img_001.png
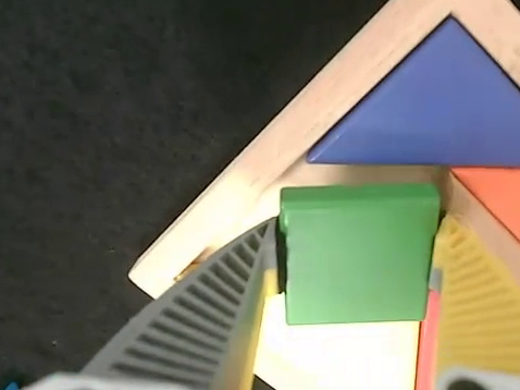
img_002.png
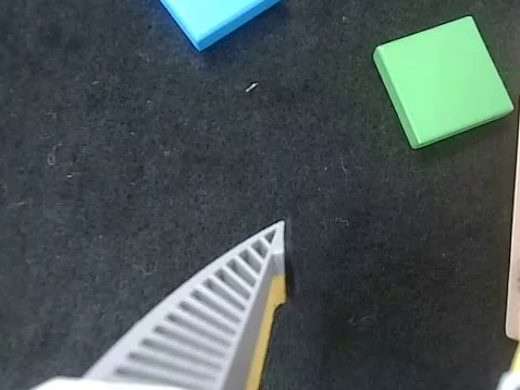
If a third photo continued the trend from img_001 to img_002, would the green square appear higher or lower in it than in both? Higher
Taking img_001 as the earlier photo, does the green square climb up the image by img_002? Yes
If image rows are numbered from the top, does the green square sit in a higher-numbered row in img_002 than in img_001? No
